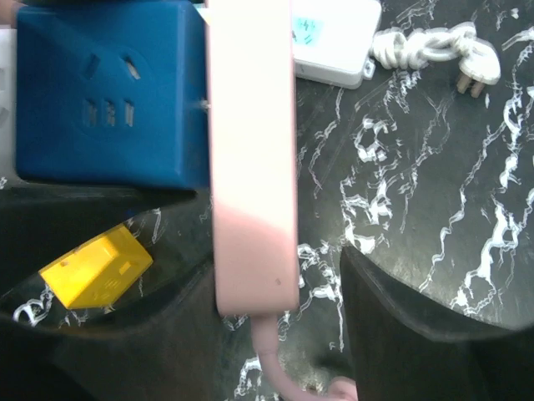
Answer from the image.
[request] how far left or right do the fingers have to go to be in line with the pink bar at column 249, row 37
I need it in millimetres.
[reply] 10 millimetres to the left
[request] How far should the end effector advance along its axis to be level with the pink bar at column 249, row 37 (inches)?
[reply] 1.4 inches
